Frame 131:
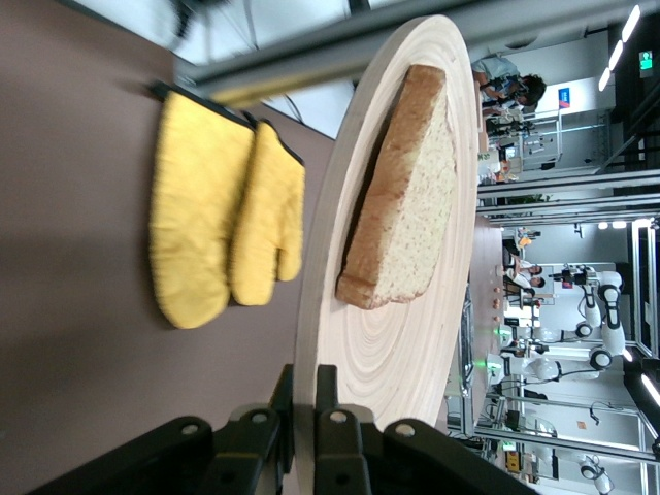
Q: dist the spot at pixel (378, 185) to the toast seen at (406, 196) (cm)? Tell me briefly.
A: Around 1.4 centimeters, point to point.
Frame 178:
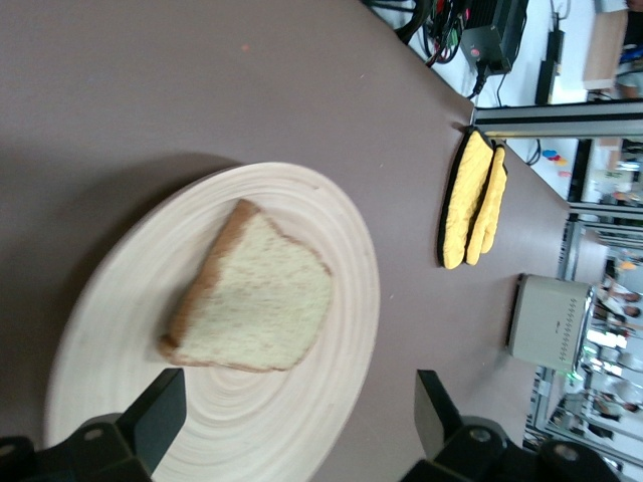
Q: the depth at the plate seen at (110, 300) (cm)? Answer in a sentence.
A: The camera is 20.6 centimeters from the plate seen at (110, 300).
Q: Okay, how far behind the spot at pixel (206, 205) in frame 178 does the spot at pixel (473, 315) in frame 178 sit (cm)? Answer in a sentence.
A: The spot at pixel (473, 315) in frame 178 is farther by 58.9 centimeters.
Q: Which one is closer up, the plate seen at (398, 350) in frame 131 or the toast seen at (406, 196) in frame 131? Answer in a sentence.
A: The toast is closer to the camera.
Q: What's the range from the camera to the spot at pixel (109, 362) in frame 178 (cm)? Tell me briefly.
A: 21.6 centimeters, roughly.
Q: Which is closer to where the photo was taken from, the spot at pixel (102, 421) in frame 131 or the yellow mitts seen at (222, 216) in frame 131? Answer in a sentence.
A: The spot at pixel (102, 421) in frame 131 is closer.
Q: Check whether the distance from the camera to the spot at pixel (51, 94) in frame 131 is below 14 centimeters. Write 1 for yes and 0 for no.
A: 0
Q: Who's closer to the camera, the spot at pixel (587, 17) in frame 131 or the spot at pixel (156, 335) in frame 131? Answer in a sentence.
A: The spot at pixel (587, 17) in frame 131 is the nearer one.
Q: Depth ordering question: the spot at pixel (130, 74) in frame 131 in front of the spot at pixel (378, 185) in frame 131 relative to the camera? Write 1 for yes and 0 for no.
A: 0
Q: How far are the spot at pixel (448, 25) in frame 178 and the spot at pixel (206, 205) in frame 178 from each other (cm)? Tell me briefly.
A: Around 47.2 centimeters.
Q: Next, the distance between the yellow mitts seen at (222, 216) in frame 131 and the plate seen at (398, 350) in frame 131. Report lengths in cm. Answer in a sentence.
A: The distance is about 25.2 centimeters.
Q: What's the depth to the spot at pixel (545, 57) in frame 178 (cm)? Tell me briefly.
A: About 100.9 centimeters from the camera.
